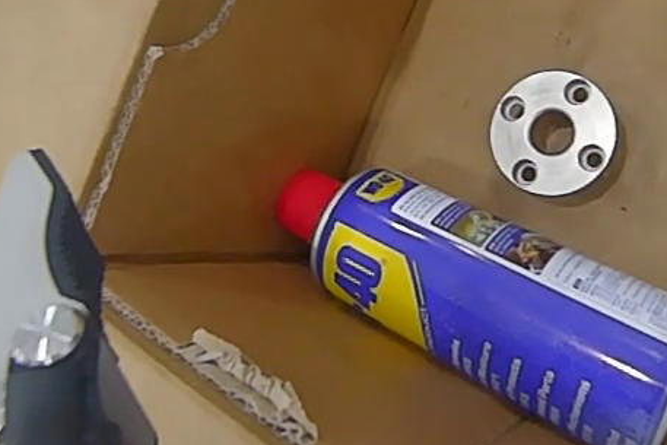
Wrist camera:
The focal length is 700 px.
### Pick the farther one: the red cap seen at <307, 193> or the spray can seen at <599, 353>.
the red cap

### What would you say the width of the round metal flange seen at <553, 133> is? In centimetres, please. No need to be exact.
6 centimetres

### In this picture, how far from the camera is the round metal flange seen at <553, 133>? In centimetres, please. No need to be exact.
32 centimetres

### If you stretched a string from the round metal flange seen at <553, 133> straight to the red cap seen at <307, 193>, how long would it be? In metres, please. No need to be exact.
0.12 metres

